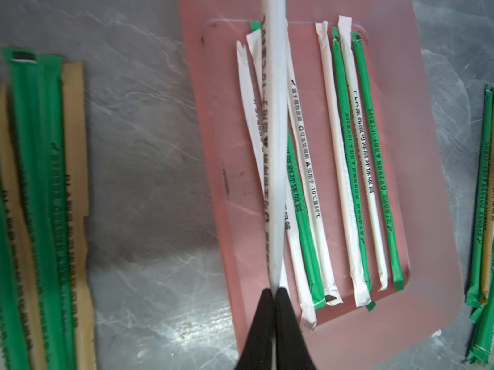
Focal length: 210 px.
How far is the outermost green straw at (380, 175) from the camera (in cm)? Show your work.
True span ≈ 23.9 cm
Endpoints: (356, 32), (400, 290)
Span in the image = √((400 − 356)² + (290 − 32)²) = 262 px
Depth = focal length × true span ÷ span in the image = 210 × 23.9 ÷ 262 = 19.2 cm
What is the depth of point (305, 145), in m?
0.174
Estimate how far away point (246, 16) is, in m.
0.172
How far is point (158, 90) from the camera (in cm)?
15.6
